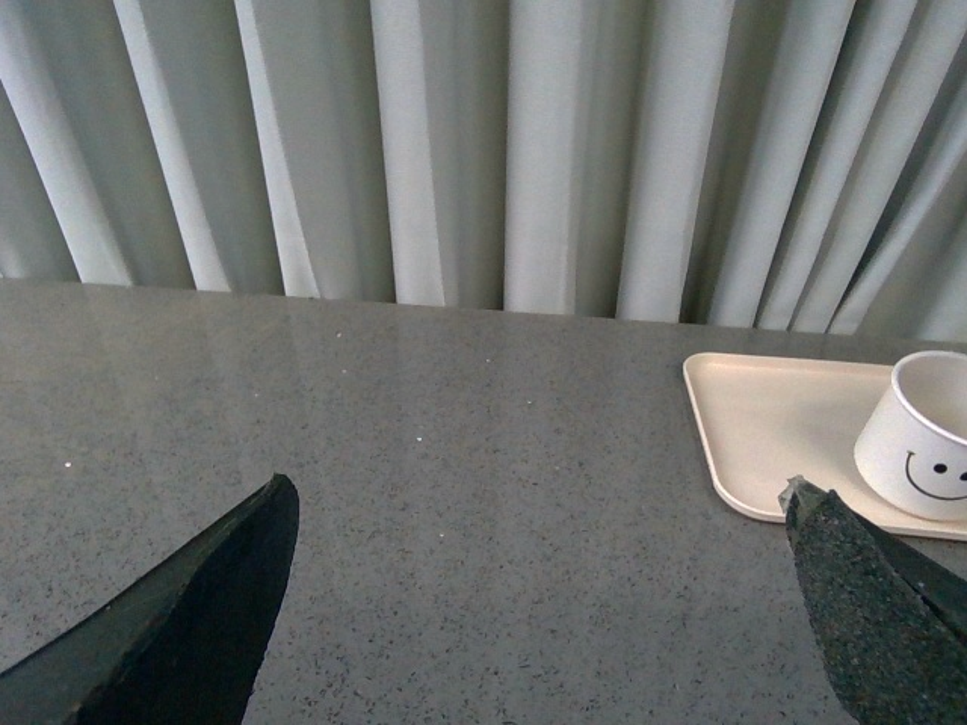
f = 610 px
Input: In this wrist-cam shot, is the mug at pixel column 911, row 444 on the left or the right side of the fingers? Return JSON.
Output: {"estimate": "right"}
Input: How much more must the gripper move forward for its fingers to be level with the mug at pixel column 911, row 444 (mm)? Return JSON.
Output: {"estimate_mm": 254}
